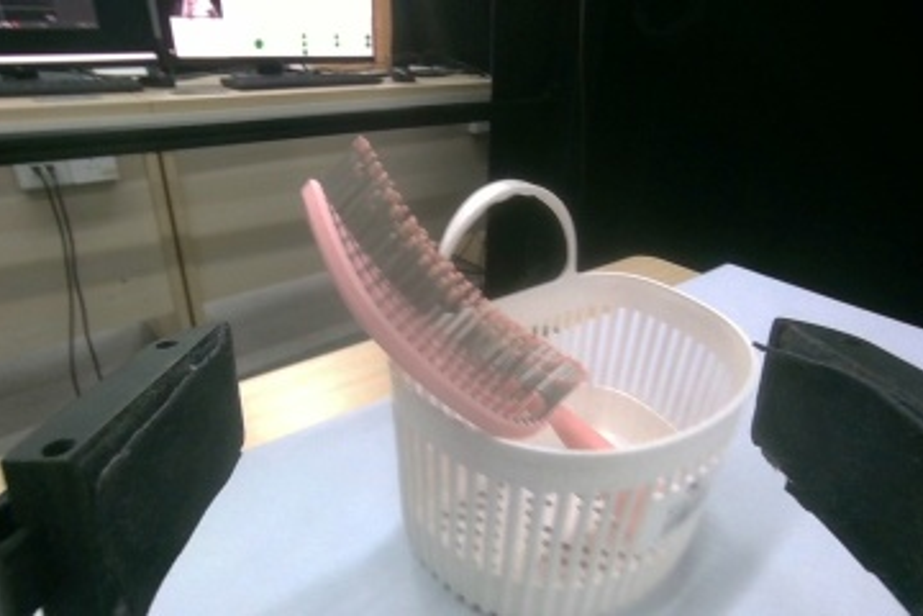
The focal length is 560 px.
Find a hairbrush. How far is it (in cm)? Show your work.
Pixel: (437, 309)
Edge pixels: (312, 180), (544, 423)
Size in pixels = sqrt((544 - 312)^2 + (423 - 180)^2) = 336 px
True size: about 10.9 cm
Depth = focal length * true size / size in pixels = 560 * 10.9 / 336 = 18.2 cm
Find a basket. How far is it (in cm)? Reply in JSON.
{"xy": [578, 458], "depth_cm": 17.4}
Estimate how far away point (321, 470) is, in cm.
30.3
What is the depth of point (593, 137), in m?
1.437
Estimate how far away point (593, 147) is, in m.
1.452
